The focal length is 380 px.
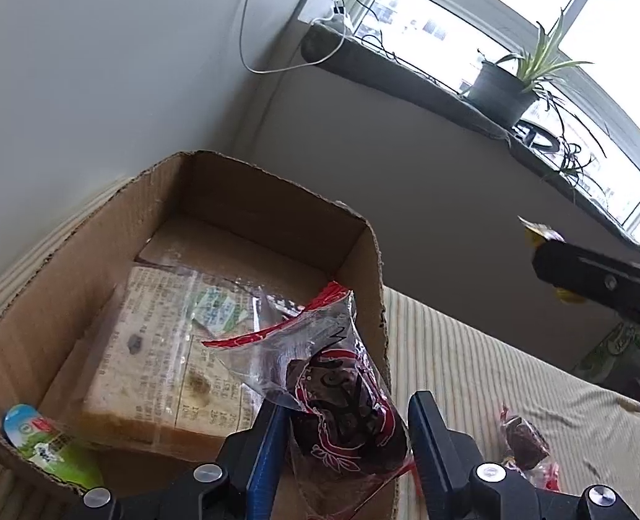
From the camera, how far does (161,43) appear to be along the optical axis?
0.915 feet

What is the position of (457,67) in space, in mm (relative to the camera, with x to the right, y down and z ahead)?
(499, -748, 1251)

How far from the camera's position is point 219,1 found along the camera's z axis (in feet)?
1.077

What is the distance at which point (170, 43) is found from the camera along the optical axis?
29.4 centimetres

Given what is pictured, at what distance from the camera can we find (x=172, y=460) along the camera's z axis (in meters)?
0.146

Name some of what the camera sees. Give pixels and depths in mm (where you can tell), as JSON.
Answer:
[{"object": "cardboard box", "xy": [208, 181], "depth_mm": 303}, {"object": "clear red-printed pastry bag", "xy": [341, 405]}, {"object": "wrapped bread slab", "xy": [165, 361], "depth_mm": 161}, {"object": "small green-blue cup", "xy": [46, 441], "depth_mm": 114}]

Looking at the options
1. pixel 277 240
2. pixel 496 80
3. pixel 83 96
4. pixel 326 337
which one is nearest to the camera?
pixel 326 337

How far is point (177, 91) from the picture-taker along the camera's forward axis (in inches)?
14.59

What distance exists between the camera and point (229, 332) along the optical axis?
19.5cm

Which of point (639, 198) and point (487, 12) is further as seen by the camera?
point (639, 198)

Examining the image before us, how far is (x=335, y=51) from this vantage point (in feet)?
2.061

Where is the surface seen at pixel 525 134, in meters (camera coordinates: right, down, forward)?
(0.678, -0.444, 1.101)

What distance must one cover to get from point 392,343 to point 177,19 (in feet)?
1.139

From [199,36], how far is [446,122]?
19.21 inches

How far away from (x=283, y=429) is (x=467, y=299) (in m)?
0.834

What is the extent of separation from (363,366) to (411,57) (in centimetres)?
143.3

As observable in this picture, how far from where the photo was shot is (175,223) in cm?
29.7

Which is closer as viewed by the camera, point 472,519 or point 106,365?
point 472,519
